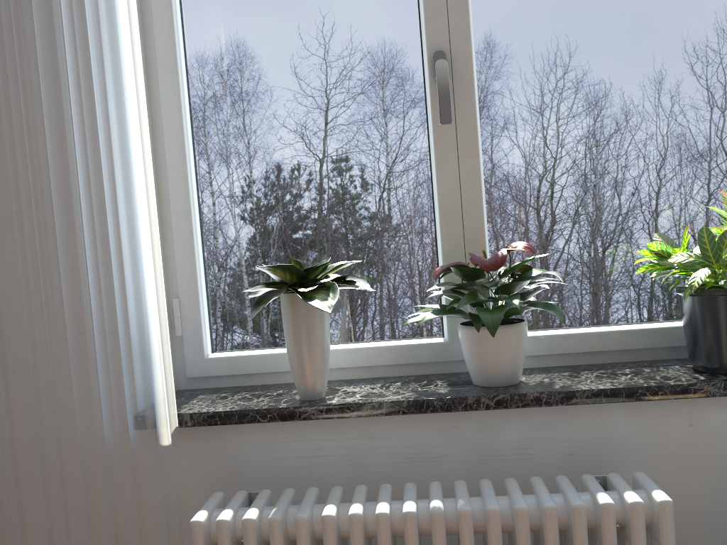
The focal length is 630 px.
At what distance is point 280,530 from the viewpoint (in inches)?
45.2

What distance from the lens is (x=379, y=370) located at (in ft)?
5.14

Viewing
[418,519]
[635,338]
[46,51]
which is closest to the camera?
[418,519]

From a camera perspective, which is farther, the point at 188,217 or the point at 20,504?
the point at 188,217

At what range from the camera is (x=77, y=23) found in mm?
1279

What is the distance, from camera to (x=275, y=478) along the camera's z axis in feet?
4.50

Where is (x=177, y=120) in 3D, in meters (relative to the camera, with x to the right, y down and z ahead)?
(-0.46, -0.41, 1.57)

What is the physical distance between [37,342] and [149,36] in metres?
0.80

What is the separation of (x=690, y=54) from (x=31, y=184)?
1511mm

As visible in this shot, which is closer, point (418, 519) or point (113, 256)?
point (418, 519)

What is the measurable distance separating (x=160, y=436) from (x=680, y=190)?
4.32 feet

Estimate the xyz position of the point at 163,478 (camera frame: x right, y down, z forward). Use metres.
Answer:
(-0.41, 0.41, 1.31)

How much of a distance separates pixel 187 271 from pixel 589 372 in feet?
3.28

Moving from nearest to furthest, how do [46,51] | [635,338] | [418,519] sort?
[418,519] → [46,51] → [635,338]

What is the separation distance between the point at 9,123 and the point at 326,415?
0.89 m

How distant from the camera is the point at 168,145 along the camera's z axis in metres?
1.57

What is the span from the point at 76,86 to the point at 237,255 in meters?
0.54

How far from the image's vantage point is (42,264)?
130 cm

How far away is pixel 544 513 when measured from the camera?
43.6 inches

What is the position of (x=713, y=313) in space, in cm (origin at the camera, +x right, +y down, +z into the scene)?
(72, 6, 129)

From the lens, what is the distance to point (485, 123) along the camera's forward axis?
154cm

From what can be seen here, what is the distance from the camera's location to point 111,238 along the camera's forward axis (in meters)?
1.29

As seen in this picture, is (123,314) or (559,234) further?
(559,234)
